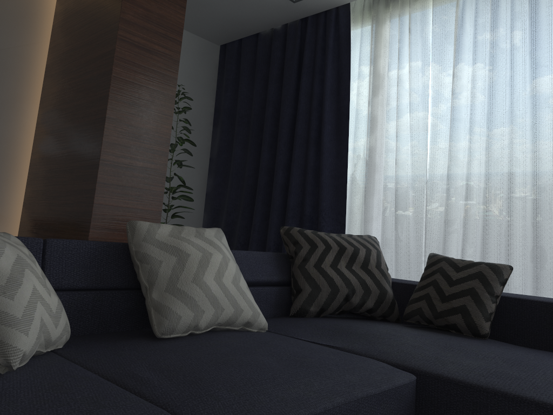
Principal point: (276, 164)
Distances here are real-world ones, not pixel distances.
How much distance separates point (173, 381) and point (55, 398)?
0.90 feet

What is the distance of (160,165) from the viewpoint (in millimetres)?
3014

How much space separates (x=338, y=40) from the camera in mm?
3860

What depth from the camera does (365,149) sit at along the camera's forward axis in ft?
11.8

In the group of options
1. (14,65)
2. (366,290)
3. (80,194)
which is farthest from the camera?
(14,65)

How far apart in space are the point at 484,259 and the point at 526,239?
0.84 feet

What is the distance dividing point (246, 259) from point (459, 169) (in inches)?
62.7

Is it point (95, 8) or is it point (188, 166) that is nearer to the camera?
point (95, 8)

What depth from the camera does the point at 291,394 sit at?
3.75 ft

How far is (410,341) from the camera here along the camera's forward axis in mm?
1748

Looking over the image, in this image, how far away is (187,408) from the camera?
3.28ft

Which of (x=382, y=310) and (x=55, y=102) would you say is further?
(x=55, y=102)

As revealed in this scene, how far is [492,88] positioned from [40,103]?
3107 mm

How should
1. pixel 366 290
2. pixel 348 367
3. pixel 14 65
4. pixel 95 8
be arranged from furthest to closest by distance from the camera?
1. pixel 14 65
2. pixel 95 8
3. pixel 366 290
4. pixel 348 367

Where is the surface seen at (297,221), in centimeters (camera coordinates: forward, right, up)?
(379, 17, -45)

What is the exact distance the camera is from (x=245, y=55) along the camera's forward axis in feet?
14.8

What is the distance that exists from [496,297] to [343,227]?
1.49 metres

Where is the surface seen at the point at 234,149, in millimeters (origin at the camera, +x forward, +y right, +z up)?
(4382, -389, 142)

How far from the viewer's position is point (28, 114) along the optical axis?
3552mm

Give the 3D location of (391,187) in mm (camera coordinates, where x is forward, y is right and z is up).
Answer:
(3367, 810, -158)

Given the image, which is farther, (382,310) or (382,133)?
(382,133)

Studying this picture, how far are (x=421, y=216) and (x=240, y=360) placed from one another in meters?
2.12

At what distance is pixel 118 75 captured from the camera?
2830mm
